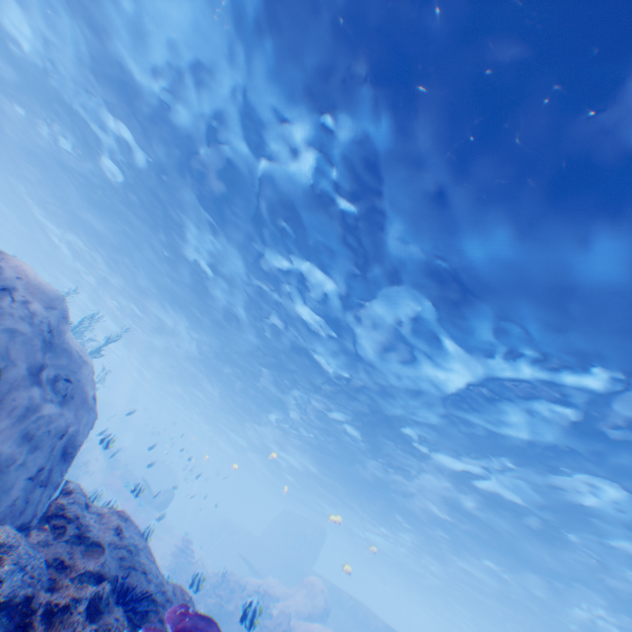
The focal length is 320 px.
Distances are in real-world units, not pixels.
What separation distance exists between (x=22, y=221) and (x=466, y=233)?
128 ft

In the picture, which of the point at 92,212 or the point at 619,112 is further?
the point at 92,212

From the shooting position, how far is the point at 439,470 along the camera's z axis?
57.1ft

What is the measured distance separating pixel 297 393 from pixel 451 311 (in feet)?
43.9

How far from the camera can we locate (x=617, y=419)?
372 inches

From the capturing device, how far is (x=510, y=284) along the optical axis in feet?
28.1

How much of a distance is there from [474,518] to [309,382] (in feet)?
42.1

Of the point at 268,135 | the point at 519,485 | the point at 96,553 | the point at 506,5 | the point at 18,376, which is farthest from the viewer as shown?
the point at 519,485

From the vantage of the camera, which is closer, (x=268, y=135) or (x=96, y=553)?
(x=96, y=553)

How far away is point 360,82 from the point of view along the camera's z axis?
7379 mm

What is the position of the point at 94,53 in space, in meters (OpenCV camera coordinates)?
(-7.92, -9.37, 11.29)

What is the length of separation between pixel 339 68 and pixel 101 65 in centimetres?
984

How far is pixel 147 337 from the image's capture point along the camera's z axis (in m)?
32.6

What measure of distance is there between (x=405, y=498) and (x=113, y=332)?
1507 inches

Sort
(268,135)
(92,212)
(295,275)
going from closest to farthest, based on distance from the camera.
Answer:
(268,135), (295,275), (92,212)

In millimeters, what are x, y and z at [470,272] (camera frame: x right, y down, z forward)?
(4375, -1244, 8945)

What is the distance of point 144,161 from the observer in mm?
13766

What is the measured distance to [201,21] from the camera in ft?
27.8

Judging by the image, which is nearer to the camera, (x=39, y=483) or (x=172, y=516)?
(x=39, y=483)

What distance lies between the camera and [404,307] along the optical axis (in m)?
11.1

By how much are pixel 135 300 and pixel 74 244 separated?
652cm

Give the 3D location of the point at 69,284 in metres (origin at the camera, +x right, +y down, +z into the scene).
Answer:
(-28.26, -3.57, 36.25)

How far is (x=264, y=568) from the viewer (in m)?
33.8
